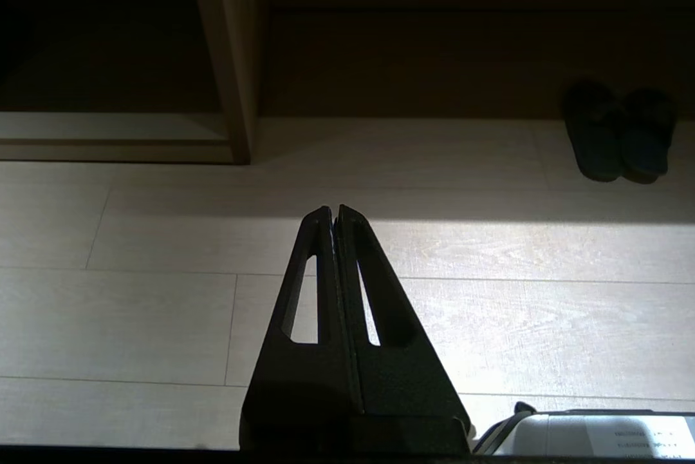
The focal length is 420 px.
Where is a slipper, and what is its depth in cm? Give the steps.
Location: (591, 108)
Opposite edges: (570, 138), (619, 125)
Apparent size = √((619 − 570)² + (138 − 125)²) = 51 px
Actual size ≈ 10.1 cm
Depth = focal length × actual size ÷ apparent size = 420 × 10.1 ÷ 51 = 83.2 cm
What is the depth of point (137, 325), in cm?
73.2
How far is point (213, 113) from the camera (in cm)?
85.2
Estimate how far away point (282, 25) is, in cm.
108.7
